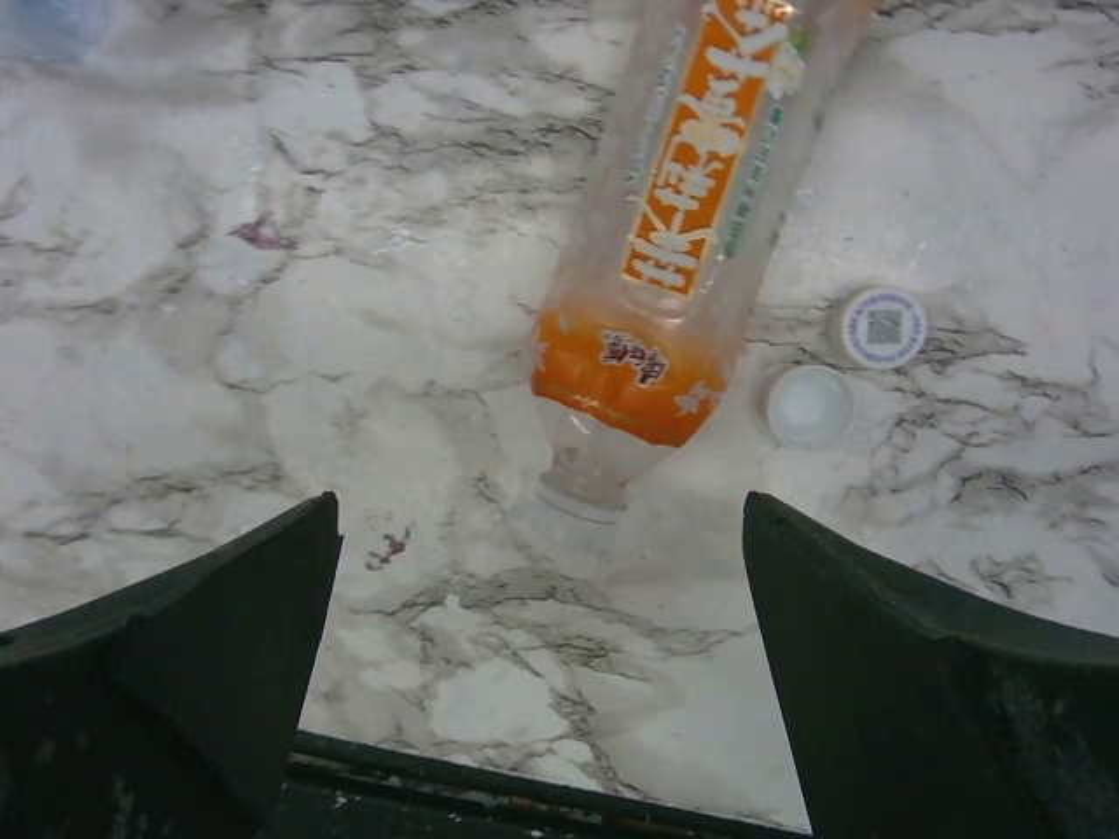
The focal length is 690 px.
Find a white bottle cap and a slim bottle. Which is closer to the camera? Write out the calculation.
White bottle cap: at (880, 331), depth ≈ 23.6 cm
Slim bottle: at (705, 147), depth ≈ 18.8 cm
Compare the depths: 18.8 < 23.6
Closer: slim bottle
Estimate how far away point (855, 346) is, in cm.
23.8
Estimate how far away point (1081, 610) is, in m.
0.255
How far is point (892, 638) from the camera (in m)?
0.079
